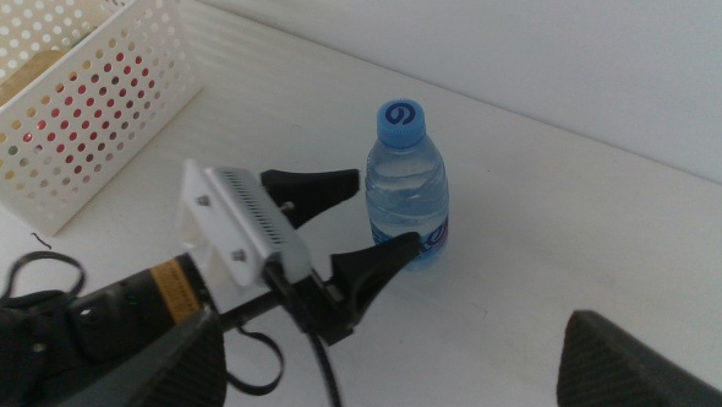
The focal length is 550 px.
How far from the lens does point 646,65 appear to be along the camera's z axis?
0.456 m

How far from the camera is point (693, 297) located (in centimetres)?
44.2

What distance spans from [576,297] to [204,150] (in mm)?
378

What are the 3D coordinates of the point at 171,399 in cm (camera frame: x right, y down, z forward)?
(-3.1, 3.2, 9.1)

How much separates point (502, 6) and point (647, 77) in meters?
0.135

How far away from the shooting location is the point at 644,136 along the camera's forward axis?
51.3 cm

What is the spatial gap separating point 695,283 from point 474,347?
0.188m

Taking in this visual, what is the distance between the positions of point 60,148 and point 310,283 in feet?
0.978

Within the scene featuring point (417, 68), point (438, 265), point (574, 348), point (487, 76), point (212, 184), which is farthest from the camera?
point (417, 68)

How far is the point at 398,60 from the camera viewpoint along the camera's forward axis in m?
0.605

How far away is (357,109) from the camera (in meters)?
0.586

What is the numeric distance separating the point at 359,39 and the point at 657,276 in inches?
14.76

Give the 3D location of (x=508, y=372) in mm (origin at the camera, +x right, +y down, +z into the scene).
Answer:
(111, 127, 418)

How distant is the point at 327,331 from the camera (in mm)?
312

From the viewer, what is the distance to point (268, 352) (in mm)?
439

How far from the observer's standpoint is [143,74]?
52.1 centimetres

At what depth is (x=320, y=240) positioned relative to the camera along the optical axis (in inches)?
19.50

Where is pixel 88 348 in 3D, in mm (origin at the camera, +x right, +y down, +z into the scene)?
(-139, 74, 280)

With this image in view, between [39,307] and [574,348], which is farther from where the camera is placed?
[39,307]

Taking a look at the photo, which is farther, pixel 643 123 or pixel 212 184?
pixel 643 123

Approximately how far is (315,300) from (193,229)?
0.271 feet

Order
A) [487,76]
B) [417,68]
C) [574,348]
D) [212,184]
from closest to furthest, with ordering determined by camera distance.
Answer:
[574,348] → [212,184] → [487,76] → [417,68]

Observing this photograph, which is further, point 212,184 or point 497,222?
point 497,222
